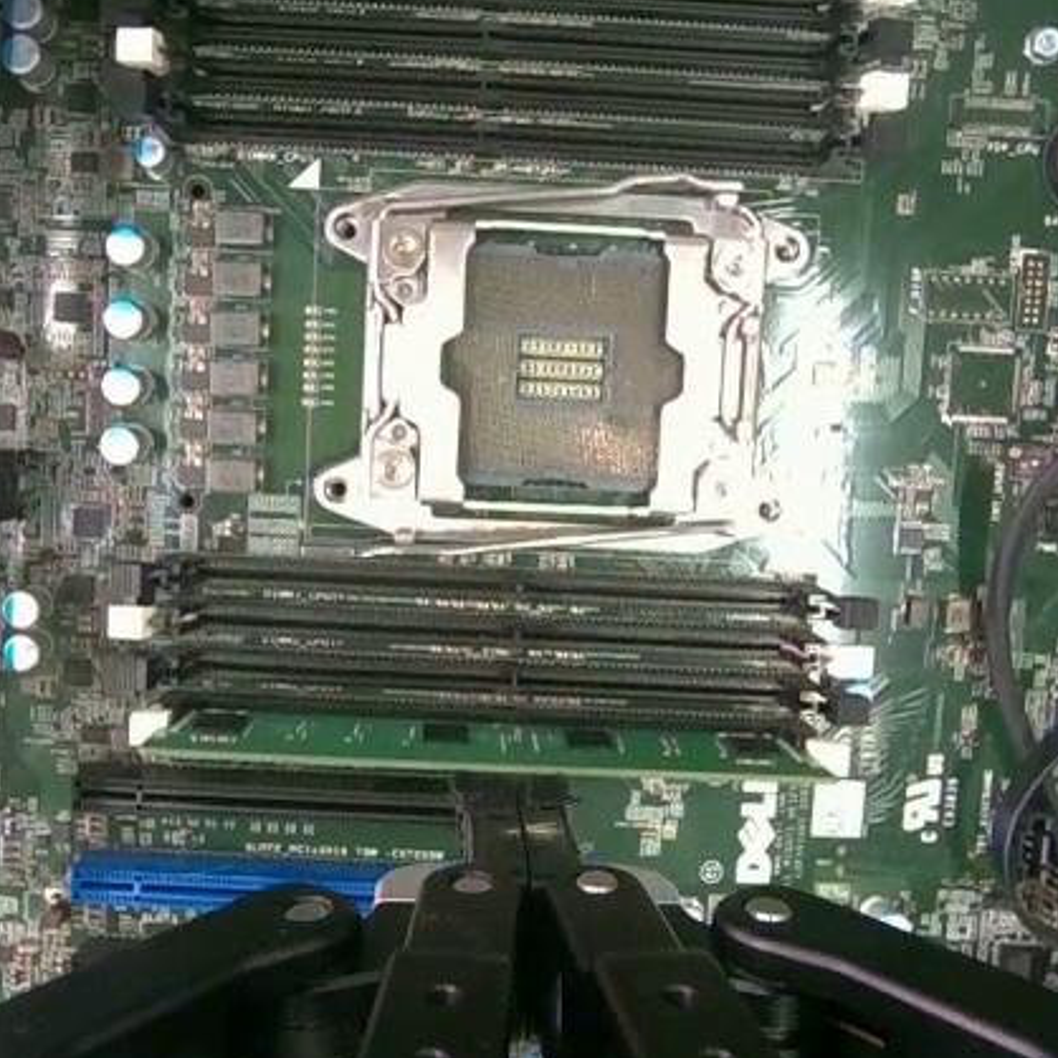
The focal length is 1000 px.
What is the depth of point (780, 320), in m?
0.214
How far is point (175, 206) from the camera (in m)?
0.212
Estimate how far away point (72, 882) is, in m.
0.215
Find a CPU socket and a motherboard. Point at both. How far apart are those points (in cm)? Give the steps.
CPU socket: at (563, 348), depth ≈ 21.2 cm
Motherboard: at (461, 353), depth ≈ 21.2 cm
Difference across the image ≈ 2.1 cm
Depth difference = 21.2 − 21.2 = 0.0 cm
Distance = √(difference across the image² + depth difference²) = √(2.1² + 0.0²) = 2.1 cm
